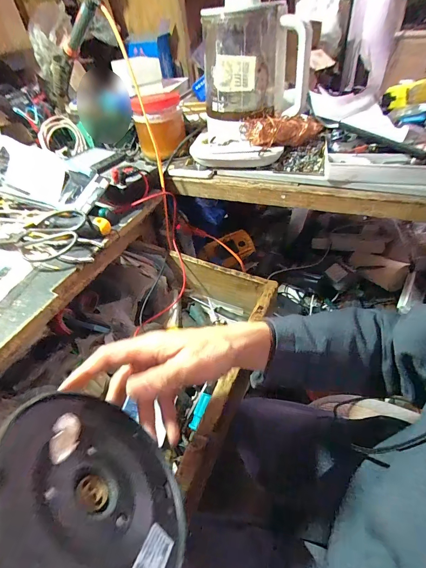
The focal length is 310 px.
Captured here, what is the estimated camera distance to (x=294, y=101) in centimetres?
58.9

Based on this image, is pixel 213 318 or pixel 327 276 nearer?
pixel 213 318

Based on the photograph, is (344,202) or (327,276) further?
(327,276)

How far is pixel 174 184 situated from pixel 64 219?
209 millimetres

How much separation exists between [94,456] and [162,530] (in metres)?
0.072

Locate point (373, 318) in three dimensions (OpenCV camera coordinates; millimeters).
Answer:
(202, 43, 389)

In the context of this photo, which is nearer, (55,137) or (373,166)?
(373,166)

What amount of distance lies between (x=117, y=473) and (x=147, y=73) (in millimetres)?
804

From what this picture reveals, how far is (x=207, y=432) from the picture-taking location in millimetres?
358

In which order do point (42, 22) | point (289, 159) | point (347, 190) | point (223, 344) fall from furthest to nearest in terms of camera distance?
point (42, 22), point (289, 159), point (347, 190), point (223, 344)

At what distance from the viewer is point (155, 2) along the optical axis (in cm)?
85.4

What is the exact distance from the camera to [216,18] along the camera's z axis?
0.481 meters

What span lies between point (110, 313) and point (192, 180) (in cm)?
28.0

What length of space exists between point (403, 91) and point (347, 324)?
451 millimetres

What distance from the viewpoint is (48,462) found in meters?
0.203

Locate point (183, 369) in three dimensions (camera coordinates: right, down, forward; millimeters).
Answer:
(-25, 73, 266)

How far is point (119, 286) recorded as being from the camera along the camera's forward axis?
547 millimetres

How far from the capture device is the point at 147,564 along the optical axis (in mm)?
194

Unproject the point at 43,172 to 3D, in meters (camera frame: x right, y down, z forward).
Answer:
(-0.295, -0.195, 0.541)

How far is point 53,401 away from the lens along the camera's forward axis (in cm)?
23.3

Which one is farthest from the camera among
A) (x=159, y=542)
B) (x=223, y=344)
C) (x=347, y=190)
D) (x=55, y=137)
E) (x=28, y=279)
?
(x=55, y=137)

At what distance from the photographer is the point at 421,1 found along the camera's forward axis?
1.859 meters

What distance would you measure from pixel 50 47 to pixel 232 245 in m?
0.608
